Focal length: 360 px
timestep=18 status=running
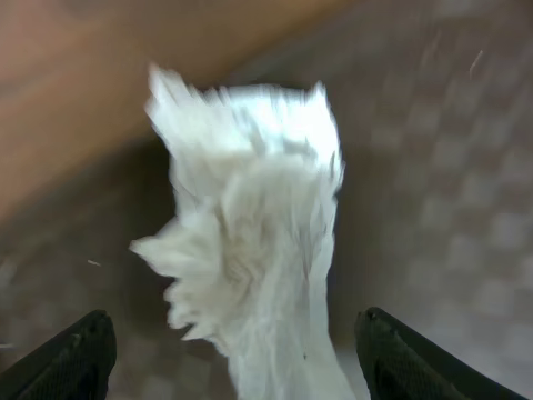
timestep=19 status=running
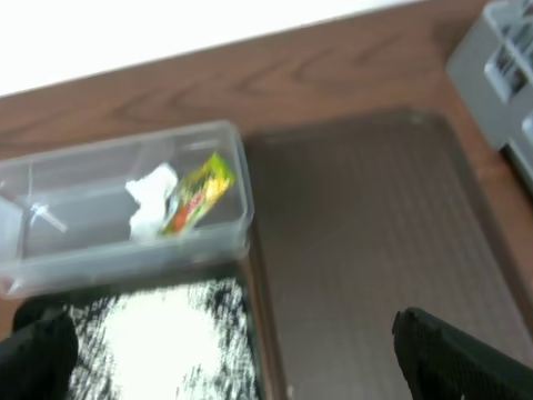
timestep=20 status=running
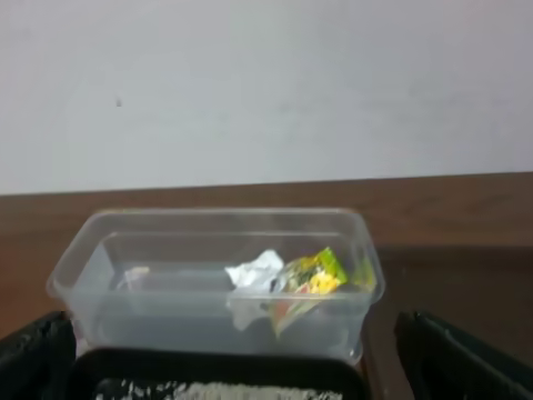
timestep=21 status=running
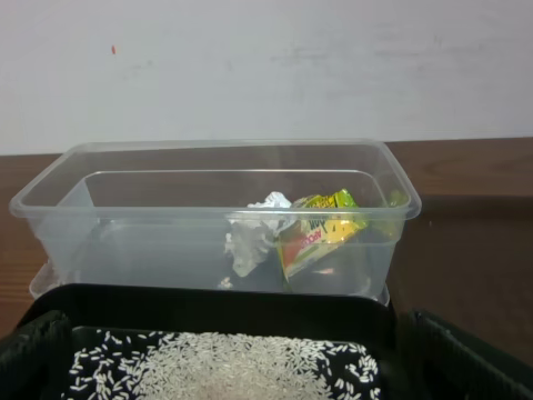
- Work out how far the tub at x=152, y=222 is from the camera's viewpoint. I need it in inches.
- 10.8 inches
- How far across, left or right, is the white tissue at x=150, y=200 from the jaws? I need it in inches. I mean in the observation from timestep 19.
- 4.2 inches to the left
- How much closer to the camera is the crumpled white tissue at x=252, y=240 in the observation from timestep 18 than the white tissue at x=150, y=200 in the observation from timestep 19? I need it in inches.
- 13.3 inches
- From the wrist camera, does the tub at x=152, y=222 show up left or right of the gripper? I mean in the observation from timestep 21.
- left
